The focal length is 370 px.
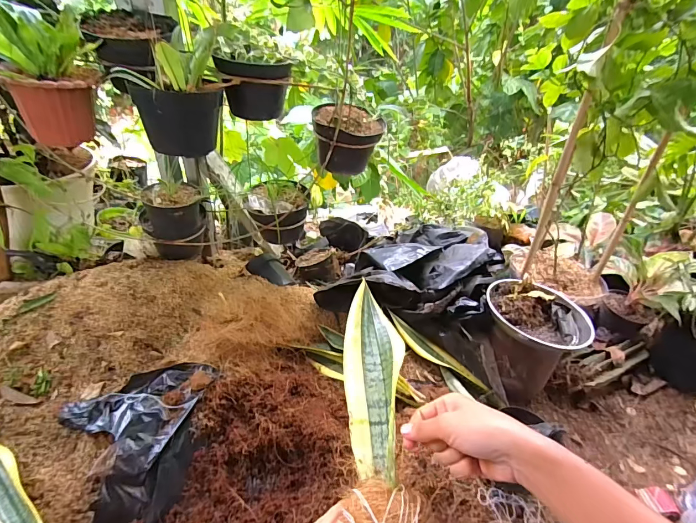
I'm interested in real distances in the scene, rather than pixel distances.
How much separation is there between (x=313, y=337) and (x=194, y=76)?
638 millimetres

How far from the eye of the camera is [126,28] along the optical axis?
79.4 cm

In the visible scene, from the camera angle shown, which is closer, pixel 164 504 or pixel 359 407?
pixel 359 407

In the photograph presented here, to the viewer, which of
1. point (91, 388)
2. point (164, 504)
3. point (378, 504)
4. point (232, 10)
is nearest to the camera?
point (378, 504)

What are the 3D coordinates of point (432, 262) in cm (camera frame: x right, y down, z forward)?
(25.6, 0.3, 113.4)

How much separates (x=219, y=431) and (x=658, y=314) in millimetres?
1369

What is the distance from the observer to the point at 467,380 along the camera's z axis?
0.96m

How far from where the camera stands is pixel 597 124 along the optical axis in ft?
2.99

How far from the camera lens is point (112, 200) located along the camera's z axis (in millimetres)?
1472

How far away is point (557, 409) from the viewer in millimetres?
998

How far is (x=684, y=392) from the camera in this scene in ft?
3.57

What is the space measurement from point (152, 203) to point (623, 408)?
1368mm

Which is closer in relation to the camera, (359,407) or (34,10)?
(359,407)

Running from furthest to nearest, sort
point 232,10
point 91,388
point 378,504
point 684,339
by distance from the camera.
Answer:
point 232,10 → point 684,339 → point 91,388 → point 378,504

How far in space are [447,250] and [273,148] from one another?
0.71 meters

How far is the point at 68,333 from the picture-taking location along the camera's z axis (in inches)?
33.51

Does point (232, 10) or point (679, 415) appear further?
point (232, 10)

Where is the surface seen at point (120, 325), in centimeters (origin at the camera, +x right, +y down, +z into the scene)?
(-52.9, 14.9, 87.1)

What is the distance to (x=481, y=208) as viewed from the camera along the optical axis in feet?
5.25

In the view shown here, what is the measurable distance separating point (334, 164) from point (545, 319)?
0.65m

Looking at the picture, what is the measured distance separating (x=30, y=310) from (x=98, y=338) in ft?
0.57

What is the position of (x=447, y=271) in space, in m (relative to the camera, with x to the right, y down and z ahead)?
(0.283, 0.029, 1.062)

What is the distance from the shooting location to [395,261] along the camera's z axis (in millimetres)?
1049
